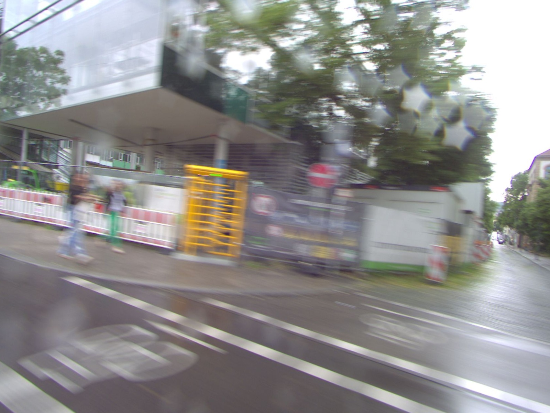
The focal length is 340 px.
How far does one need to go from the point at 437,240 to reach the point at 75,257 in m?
10.3

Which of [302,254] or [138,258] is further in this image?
[302,254]

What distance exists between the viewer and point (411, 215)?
1056cm

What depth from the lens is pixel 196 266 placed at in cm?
788

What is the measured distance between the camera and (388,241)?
1006 cm

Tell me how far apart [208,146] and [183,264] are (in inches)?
522

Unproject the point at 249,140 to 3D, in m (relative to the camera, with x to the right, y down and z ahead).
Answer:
(-1.30, -3.18, 17.07)

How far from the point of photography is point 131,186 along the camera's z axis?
960 cm

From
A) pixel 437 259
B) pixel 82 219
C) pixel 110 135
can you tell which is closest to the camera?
pixel 82 219

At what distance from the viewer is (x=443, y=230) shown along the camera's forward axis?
11.4 m

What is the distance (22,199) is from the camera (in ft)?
36.6

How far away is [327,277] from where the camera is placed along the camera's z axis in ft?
28.5

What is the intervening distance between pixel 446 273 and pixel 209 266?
26.3 feet

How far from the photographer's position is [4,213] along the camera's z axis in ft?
38.0

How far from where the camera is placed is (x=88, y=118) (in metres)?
15.1

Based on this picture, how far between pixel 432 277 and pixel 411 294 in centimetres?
248

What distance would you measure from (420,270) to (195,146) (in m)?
13.6

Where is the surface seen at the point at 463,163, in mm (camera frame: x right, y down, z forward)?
(9860, -2143, 18196)

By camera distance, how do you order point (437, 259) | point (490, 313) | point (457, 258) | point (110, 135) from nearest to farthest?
point (490, 313)
point (437, 259)
point (457, 258)
point (110, 135)

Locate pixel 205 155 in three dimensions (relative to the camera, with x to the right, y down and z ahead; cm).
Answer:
(-484, -341, 2338)

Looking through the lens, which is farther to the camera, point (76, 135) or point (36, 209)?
point (76, 135)

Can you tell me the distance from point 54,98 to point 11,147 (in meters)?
30.9

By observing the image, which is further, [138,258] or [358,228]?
[358,228]
